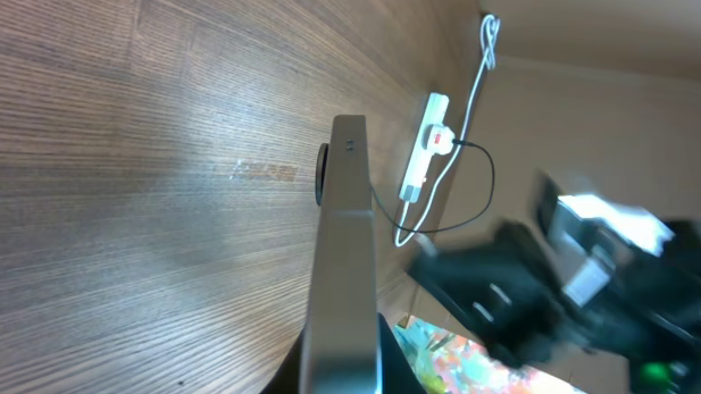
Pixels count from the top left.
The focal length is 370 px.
Query: Which object lies further away from the lens, pixel (152, 252) or pixel (42, 199)?
Result: pixel (152, 252)
Query: how far between pixel (249, 35) and pixel (523, 259)
Measure in metres. Roughly is fine.
Result: 0.26 m
Query: Estimate depth: pixel (131, 45). Measure in metres. Roughly is fine.
Result: 0.21 m
Query: If I'm looking through this camera, how far away is pixel (432, 260)? Measure in metres. Roughly is fine.
Result: 0.26 m
Query: What's farther from the viewpoint: pixel (32, 304) or pixel (523, 259)?
Result: pixel (523, 259)
Query: How much distance separates the camera from pixel (249, 35)? Measure in metres. Roughly is fine.
Result: 0.28 m
Query: Calculate the distance from pixel (131, 45) to pixel (432, 260). Measure in metres. Roughly is fine.
Result: 0.23 m
Query: If you measured straight from pixel (32, 304) to pixel (152, 252) with a ruler, what would you get? Measure in metres. Roughly is fine.
Result: 0.07 m
